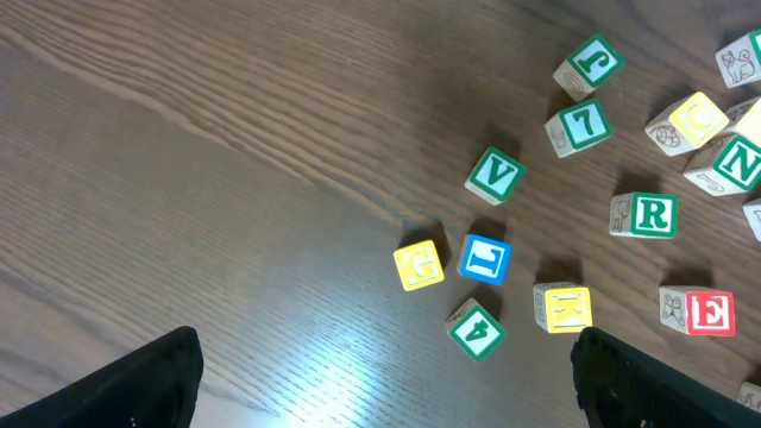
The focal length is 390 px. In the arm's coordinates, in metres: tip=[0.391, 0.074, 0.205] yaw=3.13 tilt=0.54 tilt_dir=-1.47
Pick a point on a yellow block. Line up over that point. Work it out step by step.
Yellow block: at (416, 257)
Where the gripper would land: (399, 281)
Error right in the picture ≈ 0.012 m
Error up in the picture ≈ 0.017 m
Picture right, in the arm's axes = (cos(yaw), sin(yaw)) = (cos(3.13), sin(3.13)) = (-1.000, 0.012)
Picture up, in the arm's axes = (-sin(yaw), cos(yaw)) = (-0.012, -1.000)
Move = error right * picture right + error up * picture up = 0.012 * (-1.000, 0.012) + 0.017 * (-0.012, -1.000) = (-0.012, -0.017) m
Target = tip + move = (0.391, 0.074) + (-0.012, -0.017) = (0.379, 0.057) m
Distance to move = sqrt((-0.012)^2 + (-0.017)^2) = 0.021 m
Lined up already (within 0.02 m)? 0.021 >= 0.02, so no
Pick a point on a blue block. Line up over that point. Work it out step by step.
Blue block: at (484, 255)
Where the gripper would land: (399, 281)
Error right in the picture ≈ 0.060 m
Error up in the picture ≈ 0.020 m
Picture right, in the arm's axes = (cos(yaw), sin(yaw)) = (cos(3.13), sin(3.13)) = (-1.000, 0.012)
Picture up, in the arm's axes = (-sin(yaw), cos(yaw)) = (-0.012, -1.000)
Move = error right * picture right + error up * picture up = 0.060 * (-1.000, 0.012) + 0.020 * (-0.012, -1.000) = (-0.060, -0.019) m
Target = tip + move = (0.391, 0.074) + (-0.060, -0.019) = (0.331, 0.055) m
Distance to move = sqrt((-0.060)^2 + (-0.019)^2) = 0.063 m
Lined up already (within 0.02 m)? 0.063 >= 0.02, so no
